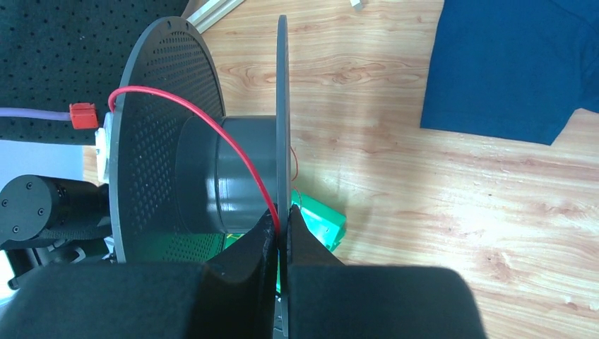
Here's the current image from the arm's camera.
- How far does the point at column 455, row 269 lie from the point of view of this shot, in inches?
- Roughly 17 inches.
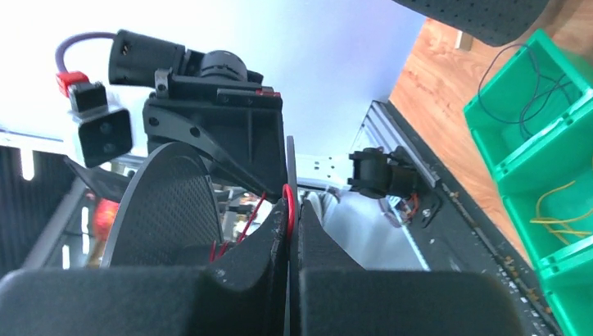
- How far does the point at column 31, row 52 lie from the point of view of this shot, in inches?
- Roughly 30 inches.
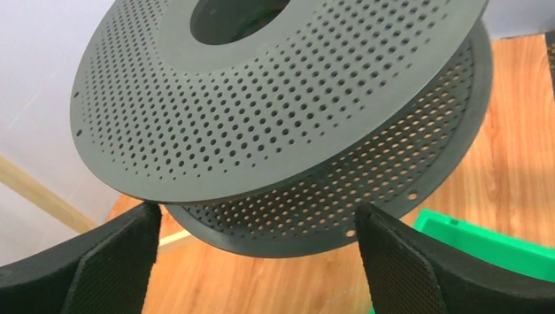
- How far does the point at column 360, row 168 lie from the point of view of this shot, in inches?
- Roughly 7 inches.
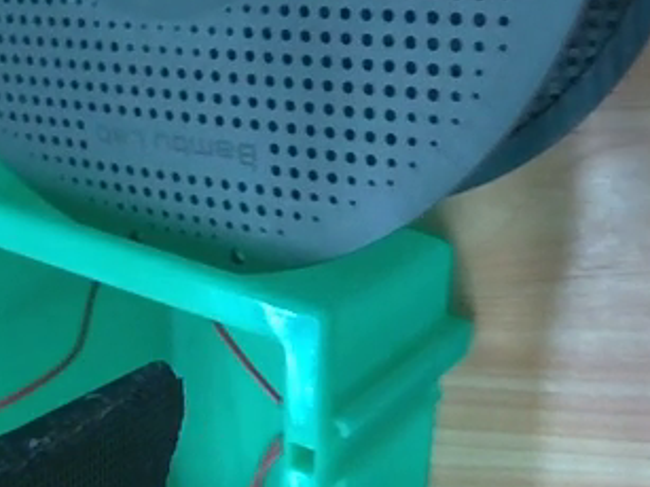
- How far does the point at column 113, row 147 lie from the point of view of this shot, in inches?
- Roughly 9 inches.
